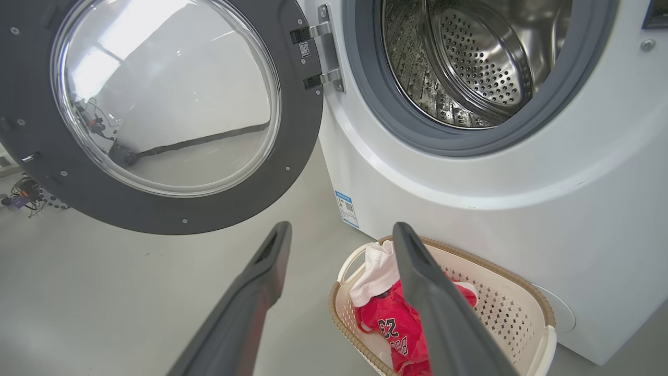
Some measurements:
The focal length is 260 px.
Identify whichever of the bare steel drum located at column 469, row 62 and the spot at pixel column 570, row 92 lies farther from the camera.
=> The bare steel drum located at column 469, row 62 is further.
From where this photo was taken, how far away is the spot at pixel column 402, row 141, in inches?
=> I'd say 17.0 inches.
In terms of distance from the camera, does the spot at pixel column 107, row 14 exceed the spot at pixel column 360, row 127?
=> No.
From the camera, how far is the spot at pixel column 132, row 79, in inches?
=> Maybe 13.4 inches.
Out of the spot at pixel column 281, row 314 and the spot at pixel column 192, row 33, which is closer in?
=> The spot at pixel column 192, row 33 is closer.
